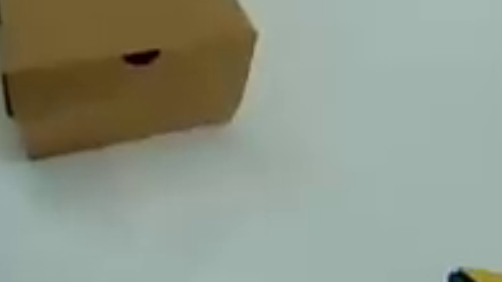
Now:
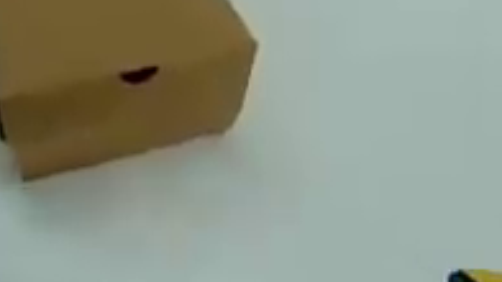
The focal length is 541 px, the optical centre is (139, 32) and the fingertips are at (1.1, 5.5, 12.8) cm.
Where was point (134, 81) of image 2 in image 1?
[136, 63]
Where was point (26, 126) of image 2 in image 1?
[33, 102]
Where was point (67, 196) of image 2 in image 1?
[73, 175]
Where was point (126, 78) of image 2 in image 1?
[129, 59]
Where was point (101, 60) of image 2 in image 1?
[107, 43]
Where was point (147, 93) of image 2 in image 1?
[149, 76]
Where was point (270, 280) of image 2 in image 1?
[266, 268]
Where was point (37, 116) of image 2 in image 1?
[43, 91]
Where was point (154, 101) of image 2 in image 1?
[157, 85]
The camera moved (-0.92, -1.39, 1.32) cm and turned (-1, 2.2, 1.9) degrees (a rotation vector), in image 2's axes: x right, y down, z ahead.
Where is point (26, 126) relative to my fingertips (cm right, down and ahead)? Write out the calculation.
Same point in image 1: (33, 102)
Lens distortion: too large to triangulate
Depth ~ 29.8 cm
Right of the camera ~ -6.4 cm
Down from the camera ~ 5.3 cm
From the fingertips = (right, down, depth) - fingertips = (-6.4, 5.3, 29.8) - (1.1, 5.5, 12.8) = (-7.5, -0.2, 17.0) cm
Would the fingertips close on that exact spot? no
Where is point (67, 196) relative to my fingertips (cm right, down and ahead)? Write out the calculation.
Same point in image 1: (73, 175)
Lens distortion: small
Corrected for the turn = (73, 175) rotated by (1, -2.2, -1.9) degrees = (57, 168)
Shift in y = 168 - 196 = -28 px
Pixels from centre = 168 - 32 = 136 px
Depth = (focal length * move down - pixels from centre * move ahead) / shift = (541 * (-1.39) - 136 * 1.32) / (-28) = (-751.99 - 179.52) / (-28) = -931.51 / (-28) = 33.3 cm
Right of the camera ~ -4.6 cm
Down from the camera ~ 10.4 cm
From the fingertips = (right, down, depth) - fingertips = (-4.6, 10.4, 33.3) - (1.1, 5.5, 12.8) = (-5.7, 4.9, 20.5) cm
Would the fingertips close on that exact spot? no
